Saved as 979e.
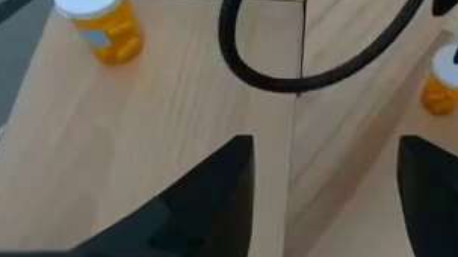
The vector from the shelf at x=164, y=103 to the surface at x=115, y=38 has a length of six centimetres.
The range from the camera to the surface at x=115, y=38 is thirty-four centimetres.
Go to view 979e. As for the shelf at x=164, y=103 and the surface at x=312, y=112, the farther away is the surface at x=312, y=112.
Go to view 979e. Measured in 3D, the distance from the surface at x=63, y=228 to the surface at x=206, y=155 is ten centimetres.
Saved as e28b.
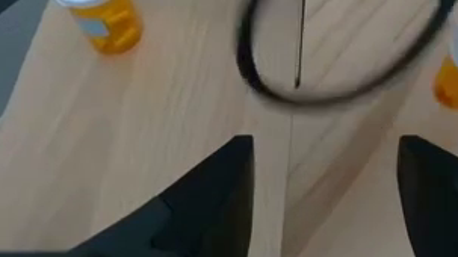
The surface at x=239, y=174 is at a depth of nine centimetres.
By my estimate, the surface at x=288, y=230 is forty-five centimetres from the camera.
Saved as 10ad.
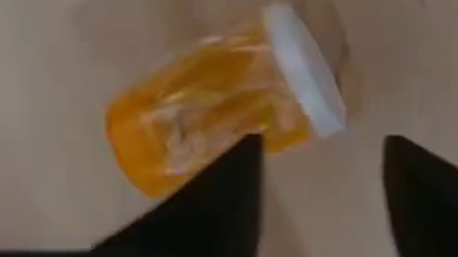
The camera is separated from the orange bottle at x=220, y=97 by sixteen centimetres.
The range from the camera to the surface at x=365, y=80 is eighteen centimetres.
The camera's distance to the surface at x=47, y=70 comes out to twenty centimetres.
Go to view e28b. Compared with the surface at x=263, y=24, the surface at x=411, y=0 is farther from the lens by seventeen centimetres.
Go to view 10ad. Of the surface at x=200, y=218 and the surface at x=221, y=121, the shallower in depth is the surface at x=200, y=218.
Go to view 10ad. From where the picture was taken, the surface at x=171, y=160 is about sixteen centimetres away.
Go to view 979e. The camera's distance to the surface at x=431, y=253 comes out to nine centimetres.
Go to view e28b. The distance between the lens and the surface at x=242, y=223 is nine centimetres.
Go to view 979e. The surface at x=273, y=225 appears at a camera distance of thirty centimetres.
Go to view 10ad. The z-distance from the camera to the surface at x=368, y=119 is eighteen centimetres.
